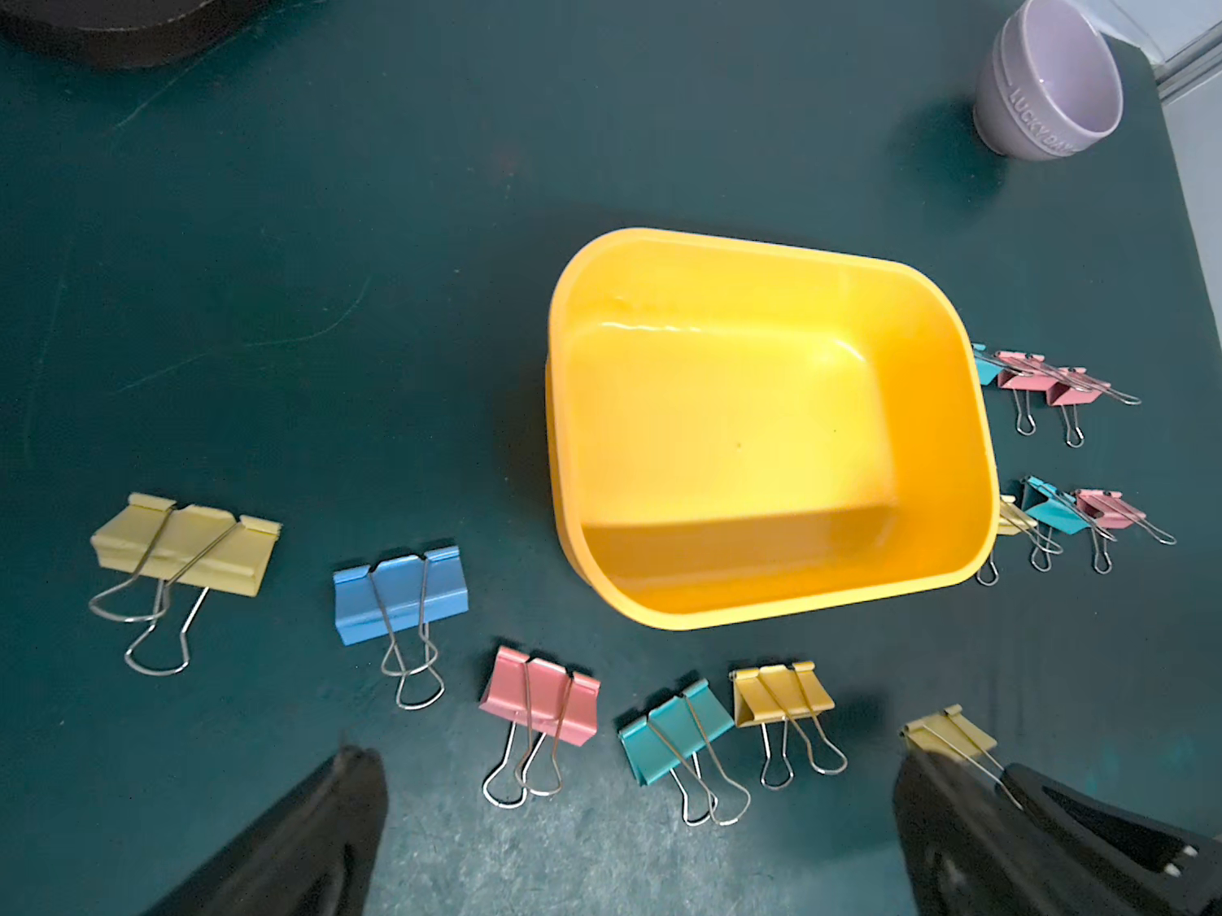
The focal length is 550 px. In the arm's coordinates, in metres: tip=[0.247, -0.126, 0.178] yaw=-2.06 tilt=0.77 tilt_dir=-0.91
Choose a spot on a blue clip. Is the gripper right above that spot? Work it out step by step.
Blue clip: pixel (364, 608)
Where the gripper would land: (507, 672)
Gap right in the picture: about -0.059 m
Gap up in the picture: about 0.026 m
Picture right, in the arm's axes = (cos(yaw), sin(yaw)) = (cos(-2.06), sin(-2.06)) = (-0.470, -0.883)
Picture up, in the arm's axes = (-sin(yaw), cos(yaw)) = (0.883, -0.470)
Move = gap right * picture right + gap up * picture up = -0.059 * (-0.470, -0.883) + 0.026 * (0.883, -0.470) = (0.051, 0.040) m
Target = tip + move = (0.247, -0.126) + (0.051, 0.040) = (0.298, -0.086) m
Length of the move = sqrt(0.051^2 + 0.040^2) = 0.065 m
Lined up (within 0.02 m)? 0.065 >= 0.02, so no
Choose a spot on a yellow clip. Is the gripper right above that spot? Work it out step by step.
Yellow clip: pixel (234, 564)
Where the gripper would land: (507, 672)
Gap right in the picture: about -0.105 m
Gap up in the picture: about 0.042 m
Picture right, in the arm's axes = (cos(yaw), sin(yaw)) = (cos(-2.06), sin(-2.06)) = (-0.470, -0.883)
Picture up, in the arm's axes = (-sin(yaw), cos(yaw)) = (0.883, -0.470)
Move = gap right * picture right + gap up * picture up = -0.105 * (-0.470, -0.883) + 0.042 * (0.883, -0.470) = (0.086, 0.073) m
Target = tip + move = (0.247, -0.126) + (0.086, 0.073) = (0.333, -0.053) m
Length of the move = sqrt(0.086^2 + 0.073^2) = 0.113 m
Lined up (within 0.02 m)? 0.113 >= 0.02, so no
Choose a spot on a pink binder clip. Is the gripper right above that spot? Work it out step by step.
Pink binder clip: pixel (538, 696)
Where the gripper would land: (507, 672)
Gap right in the picture: about 0.013 m
Gap up in the picture: about -0.010 m
Picture right, in the arm's axes = (cos(yaw), sin(yaw)) = (cos(-2.06), sin(-2.06)) = (-0.470, -0.883)
Picture up, in the arm's axes = (-sin(yaw), cos(yaw)) = (0.883, -0.470)
Move = gap right * picture right + gap up * picture up = 0.013 * (-0.470, -0.883) + (-0.010) * (0.883, -0.470) = (-0.015, -0.007) m
Target = tip + move = (0.247, -0.126) + (-0.015, -0.007) = (0.232, -0.133) m
Length of the move = sqrt((-0.015)^2 + (-0.007)^2) = 0.017 m
Lined up (within 0.02 m)? 0.017 < 0.02, so yes
